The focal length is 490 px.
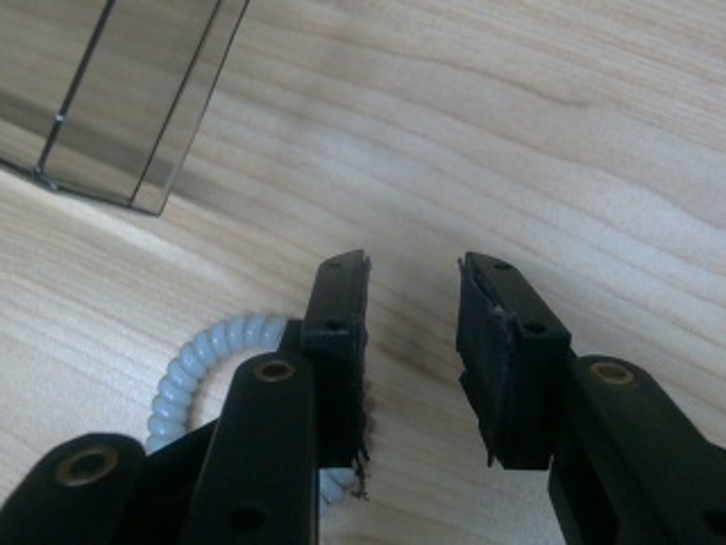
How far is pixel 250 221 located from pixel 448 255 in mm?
53

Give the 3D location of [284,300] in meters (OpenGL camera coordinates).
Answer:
(-0.020, -0.007, -0.129)

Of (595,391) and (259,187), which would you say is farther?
(259,187)

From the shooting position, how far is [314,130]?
0.135 metres

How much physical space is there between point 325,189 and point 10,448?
106mm

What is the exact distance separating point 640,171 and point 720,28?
1.88 inches

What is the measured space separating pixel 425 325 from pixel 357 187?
41 millimetres

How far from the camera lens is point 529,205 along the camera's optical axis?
129mm

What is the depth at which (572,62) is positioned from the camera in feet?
0.441

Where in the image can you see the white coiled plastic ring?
(209, 359)

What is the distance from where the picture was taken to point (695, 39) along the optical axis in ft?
0.439

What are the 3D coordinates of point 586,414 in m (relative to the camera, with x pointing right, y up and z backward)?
(0.029, -0.019, -0.065)

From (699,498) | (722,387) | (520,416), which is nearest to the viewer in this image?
(699,498)

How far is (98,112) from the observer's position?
139 millimetres

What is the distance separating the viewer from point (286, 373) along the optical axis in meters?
0.071

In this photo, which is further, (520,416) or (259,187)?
(259,187)

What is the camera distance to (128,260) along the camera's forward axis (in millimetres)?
132

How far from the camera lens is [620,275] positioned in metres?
0.126
